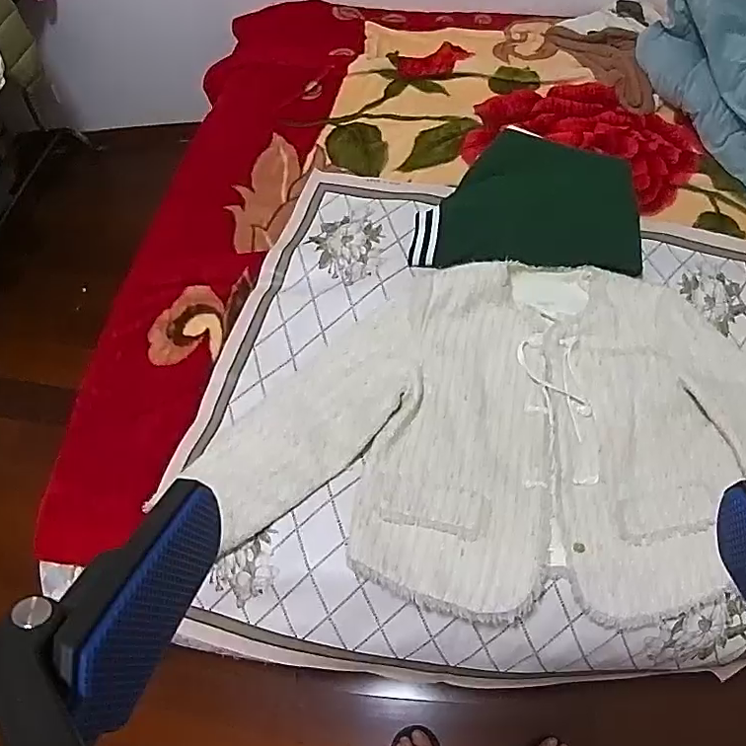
is the green garment near 535,200 more than 71 cm across
No.
Which 3D move takes the green garment near 535,200 to the white fluffy cardigan near 518,440, stated as camera left/right, up/down and forward/back distances?
Left: 4.2 cm, down: 33.4 cm, back: 17.8 cm.
